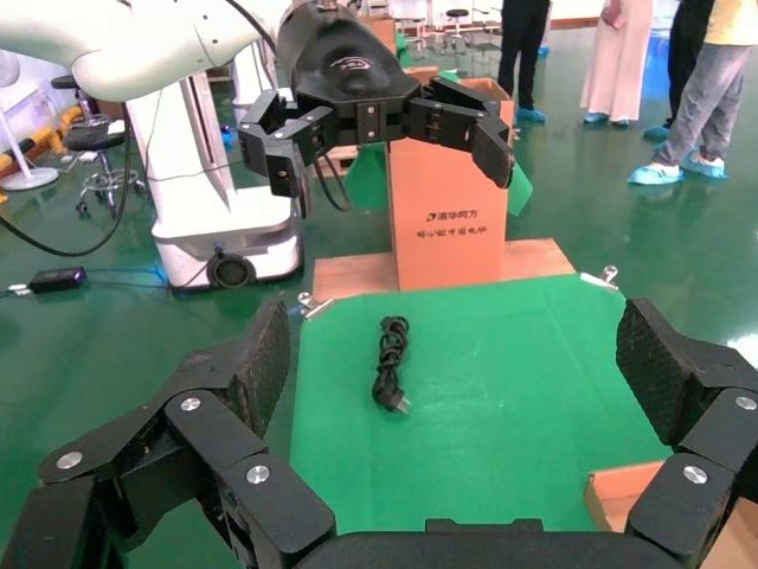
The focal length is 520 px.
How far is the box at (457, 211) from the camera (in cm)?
126.2
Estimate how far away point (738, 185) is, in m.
2.111
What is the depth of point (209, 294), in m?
1.563
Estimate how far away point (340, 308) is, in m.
0.958
